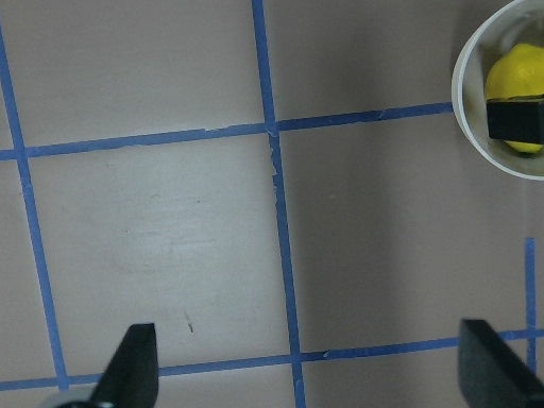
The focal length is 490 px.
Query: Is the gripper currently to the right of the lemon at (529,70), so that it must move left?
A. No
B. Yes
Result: A
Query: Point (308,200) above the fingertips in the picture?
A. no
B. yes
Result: B
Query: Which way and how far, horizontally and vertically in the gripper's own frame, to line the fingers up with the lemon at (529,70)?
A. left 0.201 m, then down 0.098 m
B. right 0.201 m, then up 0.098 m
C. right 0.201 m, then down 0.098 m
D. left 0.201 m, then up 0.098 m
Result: B
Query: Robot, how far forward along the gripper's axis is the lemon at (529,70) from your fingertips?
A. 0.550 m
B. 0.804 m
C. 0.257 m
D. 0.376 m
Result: C
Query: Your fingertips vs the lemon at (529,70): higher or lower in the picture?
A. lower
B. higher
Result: A
